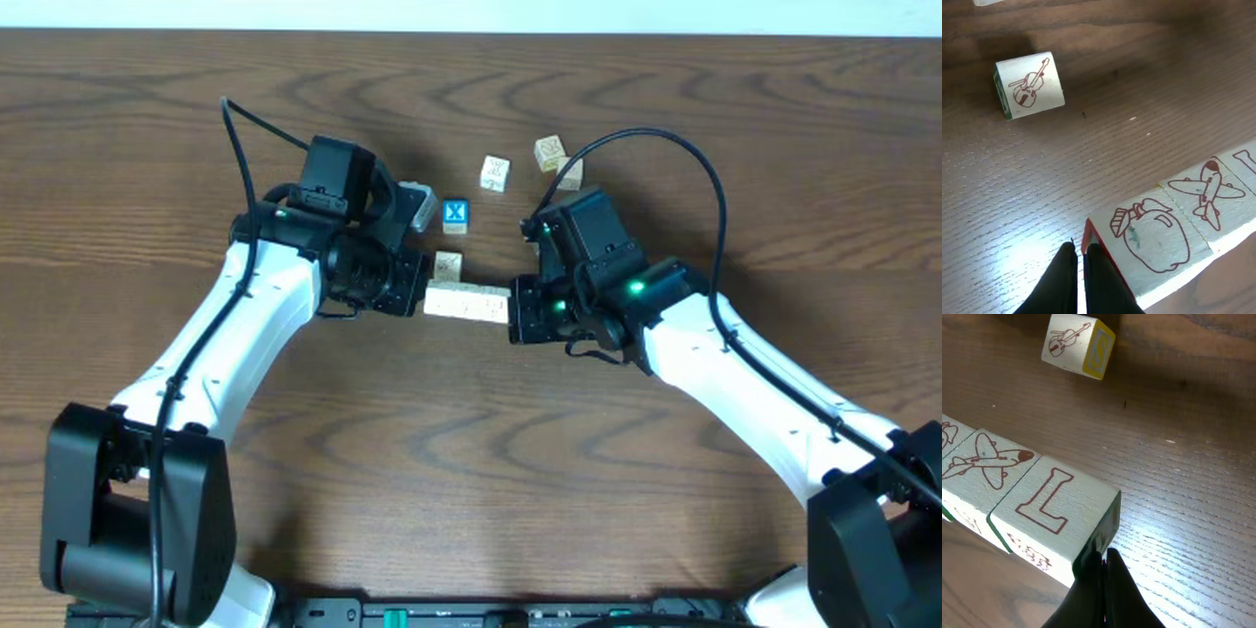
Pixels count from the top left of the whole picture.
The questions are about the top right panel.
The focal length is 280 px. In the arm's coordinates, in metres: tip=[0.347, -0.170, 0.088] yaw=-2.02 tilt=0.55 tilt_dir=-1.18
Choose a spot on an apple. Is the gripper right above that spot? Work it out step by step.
Apple: at (1158, 240)
Spot straight below the gripper: (1024, 201)
Offset right in the picture ≈ 0.020 m
Offset up in the picture ≈ 0.009 m, after correcting for the viewing angle (in raw pixels, the point is below the landing spot)
Picture right, in the arm's axes = (cos(yaw), sin(yaw)) = (cos(-2.02), sin(-2.02)) = (-0.434, -0.901)
Picture up, in the arm's axes = (-sin(yaw), cos(yaw)) = (0.901, -0.434)
Move = offset right · picture right + offset up · picture up = 0.020 · (-0.434, -0.901) + 0.009 · (0.901, -0.434) = (-0.001, -0.022) m
Target = tip + move = (0.347, -0.170) + (-0.001, -0.022) = (0.346, -0.192) m
Distance to move = √((-0.001)² + (-0.022)²) = 0.022 m
Lined up (within 0.02 m)? 0.022 ≥ 0.02, so no
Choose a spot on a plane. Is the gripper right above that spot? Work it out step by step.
Plane: at (1206, 194)
Spot straight below the gripper: (1024, 201)
Offset right in the picture ≈ 0.043 m
Offset up in the picture ≈ 0.021 m
Picture right, in the arm's axes = (cos(yaw), sin(yaw)) = (cos(-2.02), sin(-2.02)) = (-0.434, -0.901)
Picture up, in the arm's axes = (-sin(yaw), cos(yaw)) = (0.901, -0.434)
Move = offset right · picture right + offset up · picture up = 0.043 · (-0.434, -0.901) + 0.021 · (0.901, -0.434) = (0.000, -0.048) m
Target = tip + move = (0.347, -0.170) + (0.000, -0.048) = (0.347, -0.218) m
Distance to move = √(0.000² + (-0.048)²) = 0.048 m
Lined up (within 0.02 m)? 0.048 ≥ 0.02, so no
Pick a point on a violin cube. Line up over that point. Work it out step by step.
Violin cube: at (1029, 84)
Spot straight below the gripper: (1024, 201)
Offset right in the picture ≈ -0.004 m
Offset up in the picture ≈ 0.068 m
Picture right, in the arm's axes = (cos(yaw), sin(yaw)) = (cos(-2.02), sin(-2.02)) = (-0.434, -0.901)
Picture up, in the arm's axes = (-sin(yaw), cos(yaw)) = (0.901, -0.434)
Move = offset right · picture right + offset up · picture up = -0.004 · (-0.434, -0.901) + 0.068 · (0.901, -0.434) = (0.063, -0.026) m
Target = tip + move = (0.347, -0.170) + (0.063, -0.026) = (0.410, -0.196) m
Distance to move = √(0.063² + (-0.026)²) = 0.068 m
Lined up before the move (within 0.02 m)? 0.068 ≥ 0.02, so no
